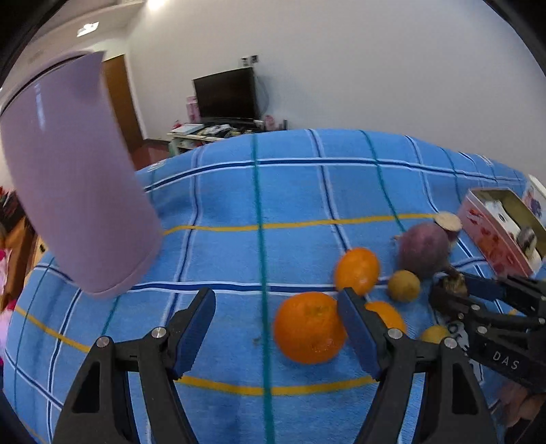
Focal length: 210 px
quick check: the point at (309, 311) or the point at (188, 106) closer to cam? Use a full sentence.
Looking at the point at (309, 311) and the point at (188, 106), the camera sits closer to the point at (309, 311).
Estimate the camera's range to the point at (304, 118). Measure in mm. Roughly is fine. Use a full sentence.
The distance between the lens and the point at (304, 118) is 1370 millimetres.
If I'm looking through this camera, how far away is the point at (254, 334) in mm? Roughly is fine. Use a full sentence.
In this image, the depth of the point at (254, 334) is roughly 136 millimetres.
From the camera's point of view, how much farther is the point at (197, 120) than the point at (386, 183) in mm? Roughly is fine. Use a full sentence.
With the point at (386, 183) set to zero depth, the point at (197, 120) sits at 1693 millimetres.
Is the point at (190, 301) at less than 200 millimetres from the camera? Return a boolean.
True
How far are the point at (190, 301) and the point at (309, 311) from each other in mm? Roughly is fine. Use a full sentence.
In the real scene, the point at (190, 301) and the point at (309, 311) are separated by 101 millimetres, point to point.
